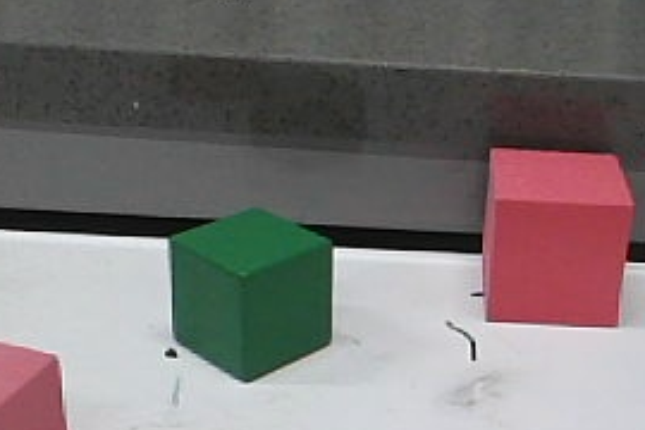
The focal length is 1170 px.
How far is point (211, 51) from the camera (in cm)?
54.5
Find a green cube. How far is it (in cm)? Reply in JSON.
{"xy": [252, 278], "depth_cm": 44.9}
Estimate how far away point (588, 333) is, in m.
0.517
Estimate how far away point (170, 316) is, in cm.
51.3
